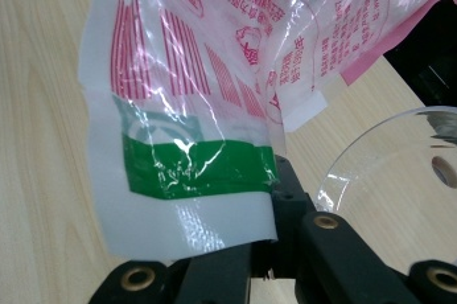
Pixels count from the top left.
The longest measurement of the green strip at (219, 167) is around four centimetres.
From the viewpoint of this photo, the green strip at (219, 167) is seven centimetres away.
